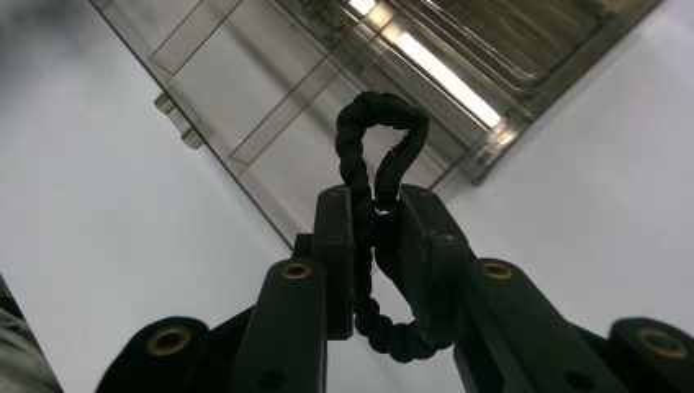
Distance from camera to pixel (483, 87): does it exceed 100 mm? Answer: yes
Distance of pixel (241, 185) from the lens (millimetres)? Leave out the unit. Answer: 245
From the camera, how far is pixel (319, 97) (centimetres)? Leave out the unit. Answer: 24.5
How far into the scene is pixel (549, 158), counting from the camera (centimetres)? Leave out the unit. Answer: 20.8
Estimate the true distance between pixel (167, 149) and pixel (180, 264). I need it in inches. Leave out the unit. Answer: 3.3
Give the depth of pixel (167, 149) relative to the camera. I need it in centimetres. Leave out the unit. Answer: 26.2
